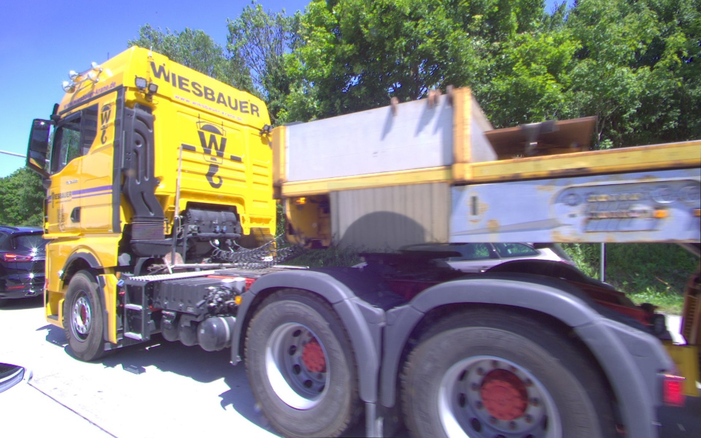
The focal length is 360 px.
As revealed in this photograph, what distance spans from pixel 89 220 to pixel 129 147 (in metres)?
1.04

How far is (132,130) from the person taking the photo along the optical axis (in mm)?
4052

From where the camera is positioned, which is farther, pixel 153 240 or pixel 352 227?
pixel 153 240

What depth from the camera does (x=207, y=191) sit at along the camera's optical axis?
15.9 ft

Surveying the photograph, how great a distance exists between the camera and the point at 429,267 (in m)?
3.55

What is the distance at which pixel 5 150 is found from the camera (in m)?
19.4

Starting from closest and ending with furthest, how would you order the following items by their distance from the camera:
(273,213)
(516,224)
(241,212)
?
(516,224), (241,212), (273,213)

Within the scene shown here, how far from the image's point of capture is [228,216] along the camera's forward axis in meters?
5.15

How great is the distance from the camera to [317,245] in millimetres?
2995

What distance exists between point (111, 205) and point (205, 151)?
1343 mm

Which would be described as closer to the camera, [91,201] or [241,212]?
[91,201]

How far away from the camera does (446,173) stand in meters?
1.97

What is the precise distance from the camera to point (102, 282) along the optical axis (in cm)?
390

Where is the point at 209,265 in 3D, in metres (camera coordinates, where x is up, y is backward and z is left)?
(-0.50, -4.65, 1.83)

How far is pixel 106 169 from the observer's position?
13.4 feet

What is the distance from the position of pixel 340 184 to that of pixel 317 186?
167mm

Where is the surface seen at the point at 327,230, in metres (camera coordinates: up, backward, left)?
(-0.04, -2.93, 0.19)

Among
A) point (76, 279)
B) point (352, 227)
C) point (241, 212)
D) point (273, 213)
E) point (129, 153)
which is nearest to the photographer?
point (352, 227)

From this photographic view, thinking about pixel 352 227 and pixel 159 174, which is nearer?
pixel 352 227

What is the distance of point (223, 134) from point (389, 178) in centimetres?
382

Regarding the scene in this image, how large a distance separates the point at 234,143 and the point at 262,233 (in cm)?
148

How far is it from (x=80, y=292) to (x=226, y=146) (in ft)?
8.28

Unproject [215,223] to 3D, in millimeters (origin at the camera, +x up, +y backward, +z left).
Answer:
(30, -4829, 1827)
